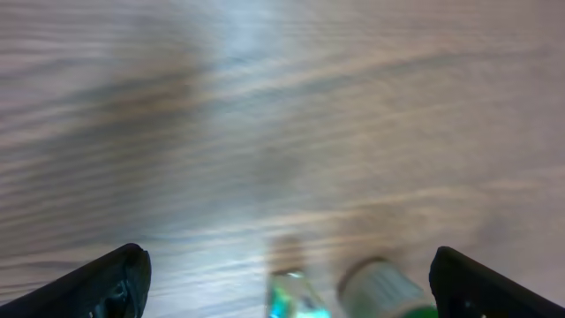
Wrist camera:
How close are the fingertips to the pack at pixel (296, 302), distance-wise? I need it in cm. Format: JSON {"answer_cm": 13.7}
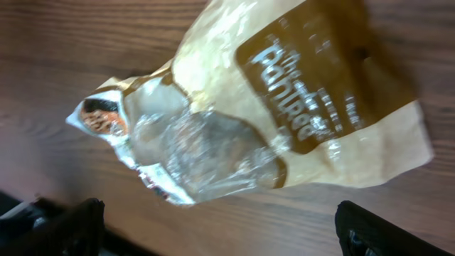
How close are the fingertips to the brown snack bag at pixel (284, 121), distance-wise? I need it in cm. Format: JSON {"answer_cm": 5.8}
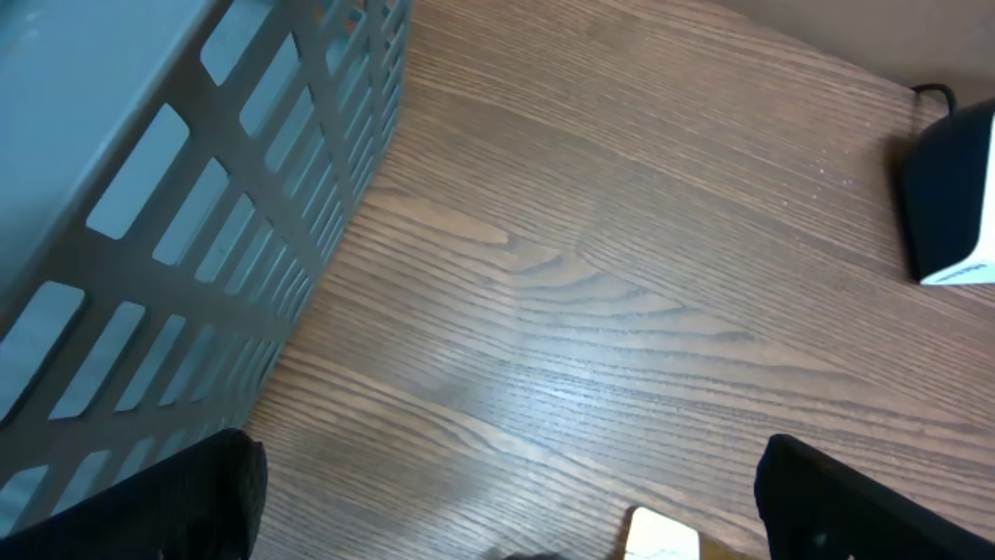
How close are the fingertips to the white scanner, distance-wise? I need it in cm. Format: JSON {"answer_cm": 41.2}
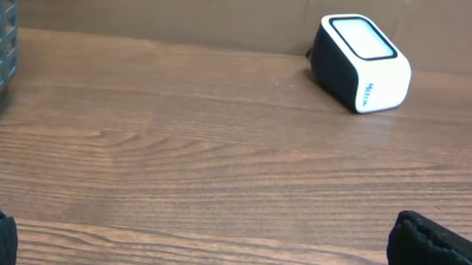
How close are the fingertips to the scanner, distance-wise? I need it in cm. Format: JSON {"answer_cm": 42.8}
